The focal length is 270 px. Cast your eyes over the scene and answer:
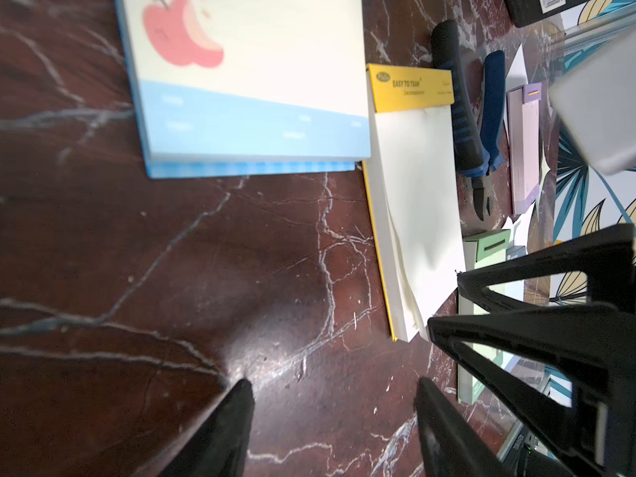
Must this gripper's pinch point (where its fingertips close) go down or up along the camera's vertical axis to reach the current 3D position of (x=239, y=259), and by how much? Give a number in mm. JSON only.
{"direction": "up", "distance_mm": 43}

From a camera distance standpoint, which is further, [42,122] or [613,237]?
[613,237]

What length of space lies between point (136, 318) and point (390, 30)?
186mm

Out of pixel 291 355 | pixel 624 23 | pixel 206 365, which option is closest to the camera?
pixel 206 365

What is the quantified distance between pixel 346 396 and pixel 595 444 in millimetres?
101

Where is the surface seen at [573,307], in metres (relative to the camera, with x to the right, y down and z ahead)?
(0.092, 0.023, 0.091)

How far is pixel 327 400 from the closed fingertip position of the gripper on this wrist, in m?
0.051

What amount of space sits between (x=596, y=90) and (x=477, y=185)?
178mm

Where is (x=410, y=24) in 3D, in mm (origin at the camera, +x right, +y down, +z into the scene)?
(60, -131, 171)

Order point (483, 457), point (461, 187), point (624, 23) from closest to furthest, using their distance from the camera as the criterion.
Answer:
point (483, 457), point (461, 187), point (624, 23)

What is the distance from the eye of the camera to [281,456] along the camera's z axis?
0.396 feet

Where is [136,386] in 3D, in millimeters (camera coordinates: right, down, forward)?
(-55, 42, 85)

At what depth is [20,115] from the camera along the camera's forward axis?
0.068m

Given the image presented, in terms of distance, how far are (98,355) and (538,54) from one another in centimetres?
61.0

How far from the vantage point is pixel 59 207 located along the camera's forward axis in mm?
73

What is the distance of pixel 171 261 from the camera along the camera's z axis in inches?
3.54

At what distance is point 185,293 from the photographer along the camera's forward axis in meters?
0.093

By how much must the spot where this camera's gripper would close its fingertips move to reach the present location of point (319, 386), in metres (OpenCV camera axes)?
(-0.005, 0.019, 0.039)

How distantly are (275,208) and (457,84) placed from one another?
16.6 centimetres

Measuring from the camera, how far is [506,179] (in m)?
0.318

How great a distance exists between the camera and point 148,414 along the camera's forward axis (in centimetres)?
8.8

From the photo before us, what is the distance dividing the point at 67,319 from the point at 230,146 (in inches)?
2.45

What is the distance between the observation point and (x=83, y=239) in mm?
76

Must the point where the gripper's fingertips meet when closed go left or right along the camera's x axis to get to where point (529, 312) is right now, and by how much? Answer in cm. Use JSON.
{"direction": "right", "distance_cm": 7.8}

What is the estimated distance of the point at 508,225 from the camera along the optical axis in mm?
327

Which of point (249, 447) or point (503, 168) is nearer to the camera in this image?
point (249, 447)

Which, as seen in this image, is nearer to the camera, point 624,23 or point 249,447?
point 249,447
